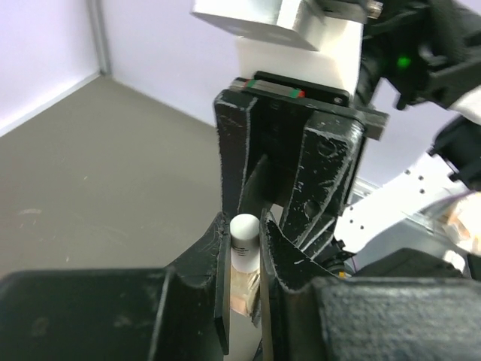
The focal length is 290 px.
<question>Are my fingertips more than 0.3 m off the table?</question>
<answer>yes</answer>
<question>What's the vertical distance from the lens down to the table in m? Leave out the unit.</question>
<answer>0.554</answer>
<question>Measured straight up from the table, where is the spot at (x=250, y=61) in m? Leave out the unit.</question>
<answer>0.480</answer>
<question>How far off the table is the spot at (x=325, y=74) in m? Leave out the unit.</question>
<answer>0.490</answer>
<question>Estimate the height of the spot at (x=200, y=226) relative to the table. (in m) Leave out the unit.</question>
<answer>0.000</answer>
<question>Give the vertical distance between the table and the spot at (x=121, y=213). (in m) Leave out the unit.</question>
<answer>0.000</answer>
